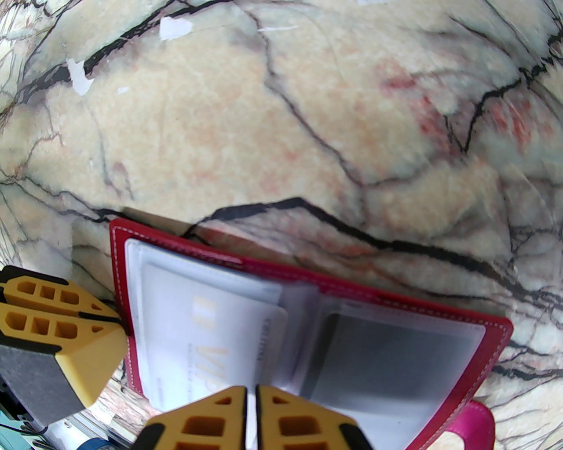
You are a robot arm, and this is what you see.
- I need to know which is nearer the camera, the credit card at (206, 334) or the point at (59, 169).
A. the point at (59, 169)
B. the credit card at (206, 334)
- B
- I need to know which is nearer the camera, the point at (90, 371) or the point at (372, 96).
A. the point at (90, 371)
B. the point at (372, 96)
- B
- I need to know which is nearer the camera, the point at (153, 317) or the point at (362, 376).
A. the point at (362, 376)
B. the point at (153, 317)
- A
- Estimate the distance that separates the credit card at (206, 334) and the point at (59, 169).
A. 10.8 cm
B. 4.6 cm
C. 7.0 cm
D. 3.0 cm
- A
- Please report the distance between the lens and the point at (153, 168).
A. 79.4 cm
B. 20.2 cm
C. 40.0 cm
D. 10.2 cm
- D
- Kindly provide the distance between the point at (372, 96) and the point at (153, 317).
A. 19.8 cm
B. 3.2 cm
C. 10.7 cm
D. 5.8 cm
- C
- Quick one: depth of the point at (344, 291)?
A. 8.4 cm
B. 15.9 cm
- A
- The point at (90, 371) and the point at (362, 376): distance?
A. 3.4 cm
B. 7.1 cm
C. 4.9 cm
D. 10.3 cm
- D
